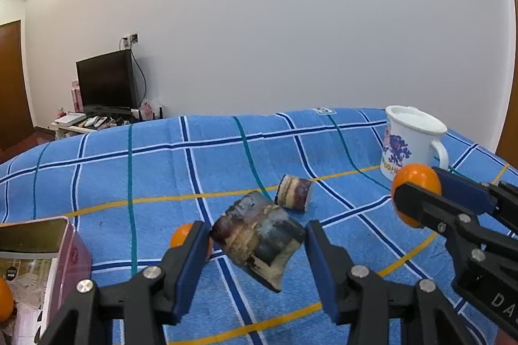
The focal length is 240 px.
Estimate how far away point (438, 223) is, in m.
0.090
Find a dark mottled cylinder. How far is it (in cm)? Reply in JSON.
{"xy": [259, 243], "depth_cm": 10.2}
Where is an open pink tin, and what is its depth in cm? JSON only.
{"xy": [68, 250], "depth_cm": 13.4}
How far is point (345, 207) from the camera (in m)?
0.249
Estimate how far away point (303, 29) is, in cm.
104.1
